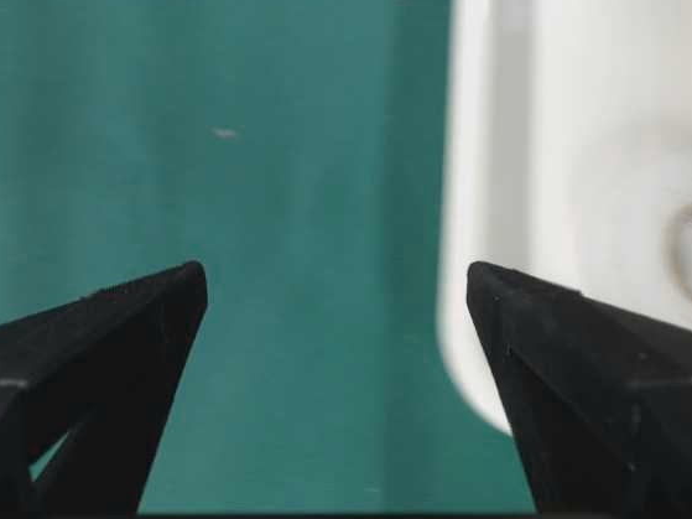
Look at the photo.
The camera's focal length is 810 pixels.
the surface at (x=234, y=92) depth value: 27.5 cm
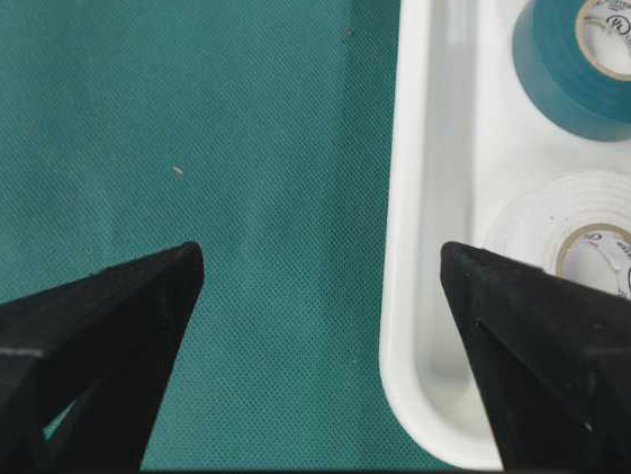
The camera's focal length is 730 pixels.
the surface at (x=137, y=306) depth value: 11.8 cm
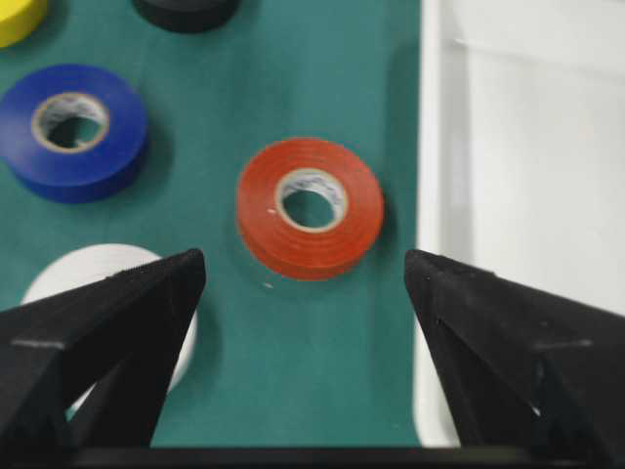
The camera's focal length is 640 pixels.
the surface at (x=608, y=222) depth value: 35.8 cm
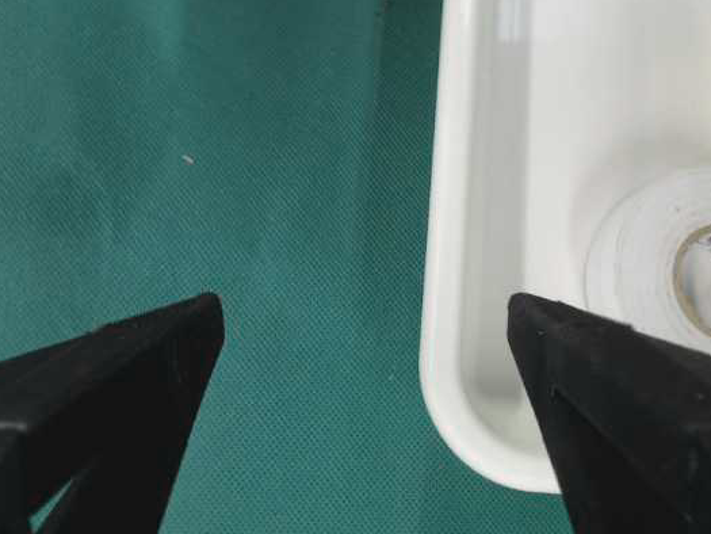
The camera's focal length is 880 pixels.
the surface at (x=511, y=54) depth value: 29.6 cm
